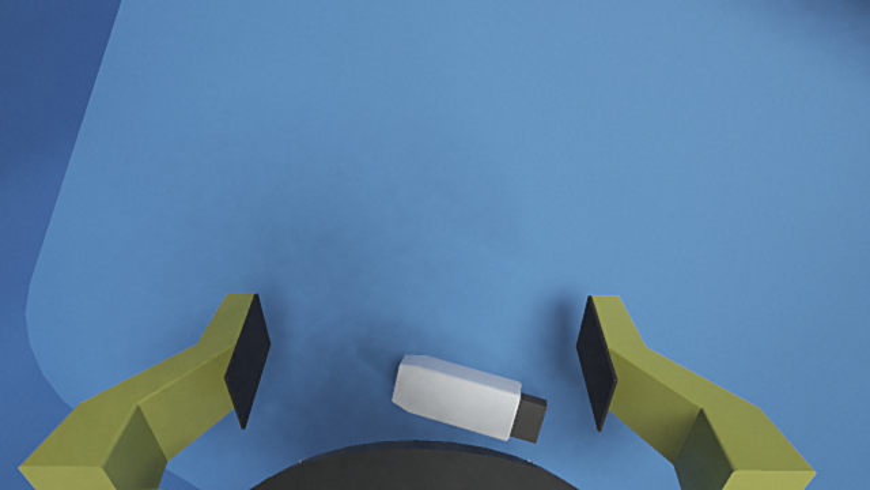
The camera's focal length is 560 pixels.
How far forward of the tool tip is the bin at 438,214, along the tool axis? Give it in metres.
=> Estimated 0.034 m.
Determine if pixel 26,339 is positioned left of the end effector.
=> Yep.
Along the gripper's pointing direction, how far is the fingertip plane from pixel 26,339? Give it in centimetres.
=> 3.6 cm in the pointing direction.
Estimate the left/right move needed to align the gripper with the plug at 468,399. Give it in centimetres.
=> Estimate: 1.3 cm to the right.
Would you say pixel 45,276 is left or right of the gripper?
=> From what I can see, left.
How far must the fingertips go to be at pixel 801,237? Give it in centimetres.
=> My estimate: 10.4 cm.
